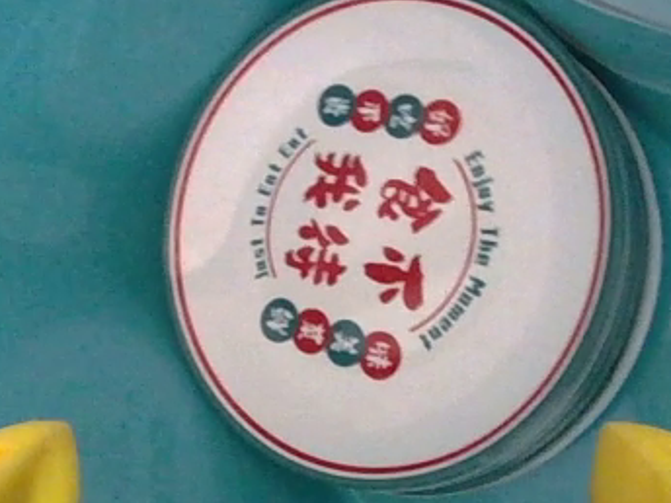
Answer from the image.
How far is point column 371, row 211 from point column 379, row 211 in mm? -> 3 millimetres
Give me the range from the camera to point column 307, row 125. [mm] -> 296 millimetres
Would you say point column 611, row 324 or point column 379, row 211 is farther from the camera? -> point column 379, row 211
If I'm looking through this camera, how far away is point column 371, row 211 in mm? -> 280 millimetres
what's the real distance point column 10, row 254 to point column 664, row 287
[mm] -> 226 millimetres
